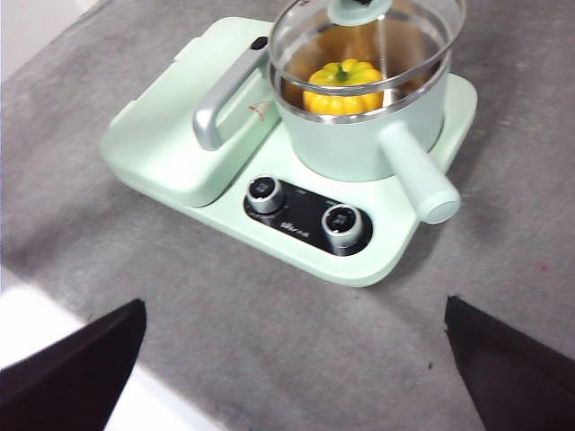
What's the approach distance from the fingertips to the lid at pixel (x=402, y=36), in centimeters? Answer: 29.5 cm
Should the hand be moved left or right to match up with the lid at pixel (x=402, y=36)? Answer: right
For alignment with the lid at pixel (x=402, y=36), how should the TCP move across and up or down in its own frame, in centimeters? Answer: 9.6 cm right / 8.9 cm up
